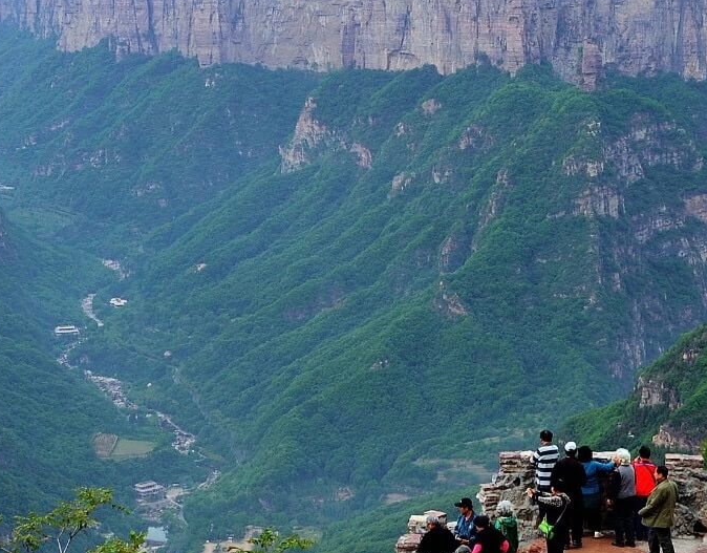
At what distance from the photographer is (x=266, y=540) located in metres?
23.8

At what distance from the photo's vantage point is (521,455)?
1254 inches

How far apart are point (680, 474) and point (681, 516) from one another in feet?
2.86

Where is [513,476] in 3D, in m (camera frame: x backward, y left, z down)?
(-31.92, -2.86, 3.58)

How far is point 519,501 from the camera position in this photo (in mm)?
31384

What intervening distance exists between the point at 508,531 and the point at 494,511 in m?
2.26

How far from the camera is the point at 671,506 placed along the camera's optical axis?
91.4 feet

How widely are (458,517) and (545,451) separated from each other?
103 inches

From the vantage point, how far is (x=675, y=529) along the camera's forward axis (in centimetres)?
2998

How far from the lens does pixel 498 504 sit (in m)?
30.1

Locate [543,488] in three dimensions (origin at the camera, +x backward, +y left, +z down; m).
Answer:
(-29.63, -3.16, 3.52)

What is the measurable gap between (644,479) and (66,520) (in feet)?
31.5

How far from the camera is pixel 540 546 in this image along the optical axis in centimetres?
2958

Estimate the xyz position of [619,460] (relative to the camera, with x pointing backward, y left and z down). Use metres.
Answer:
(-29.74, -4.44, 3.07)

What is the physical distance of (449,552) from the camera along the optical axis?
90.8 ft

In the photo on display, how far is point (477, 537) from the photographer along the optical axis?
1060 inches
